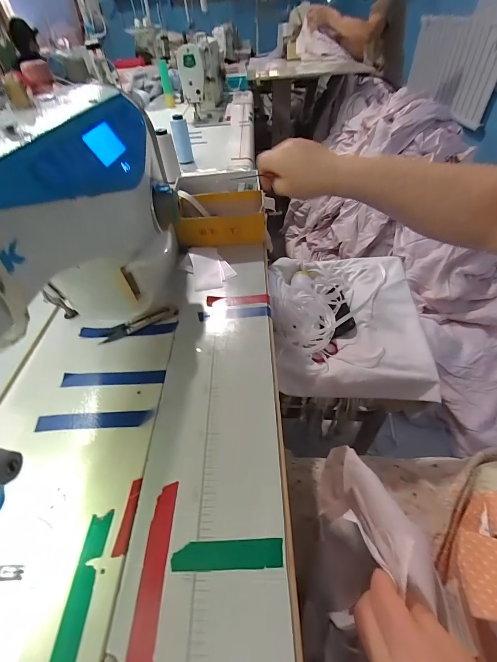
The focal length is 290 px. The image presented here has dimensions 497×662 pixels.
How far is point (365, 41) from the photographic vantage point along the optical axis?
5.259 ft

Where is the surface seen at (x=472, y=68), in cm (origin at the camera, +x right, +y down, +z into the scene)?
(144.7, -169.6, 189.9)

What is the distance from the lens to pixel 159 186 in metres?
0.352

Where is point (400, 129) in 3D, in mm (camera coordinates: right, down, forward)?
(551, -732, 1066)

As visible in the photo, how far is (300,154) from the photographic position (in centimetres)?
36.2

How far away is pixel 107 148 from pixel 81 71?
207.5 centimetres

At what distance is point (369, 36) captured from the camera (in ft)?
5.157

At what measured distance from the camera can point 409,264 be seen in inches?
44.28

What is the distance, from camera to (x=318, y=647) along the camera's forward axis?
0.304 m

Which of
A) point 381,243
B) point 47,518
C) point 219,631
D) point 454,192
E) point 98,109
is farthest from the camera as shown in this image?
point 381,243

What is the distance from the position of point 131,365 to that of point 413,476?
14.97 inches

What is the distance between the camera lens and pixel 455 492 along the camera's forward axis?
33.8 cm

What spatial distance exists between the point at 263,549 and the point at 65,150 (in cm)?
33.4

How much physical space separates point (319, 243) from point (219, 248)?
38.83 inches

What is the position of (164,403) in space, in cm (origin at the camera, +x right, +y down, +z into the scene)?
(-8.6, 7.5, 30.3)

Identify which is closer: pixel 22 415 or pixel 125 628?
pixel 125 628

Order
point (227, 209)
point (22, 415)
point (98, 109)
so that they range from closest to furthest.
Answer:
point (98, 109) → point (22, 415) → point (227, 209)

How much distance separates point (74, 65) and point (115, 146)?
6.678 ft

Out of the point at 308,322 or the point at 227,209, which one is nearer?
the point at 227,209

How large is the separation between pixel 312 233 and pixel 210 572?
1.366m

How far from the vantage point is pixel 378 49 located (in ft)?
5.263

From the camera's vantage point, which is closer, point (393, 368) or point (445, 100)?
point (393, 368)

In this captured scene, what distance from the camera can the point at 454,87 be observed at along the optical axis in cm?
197.7
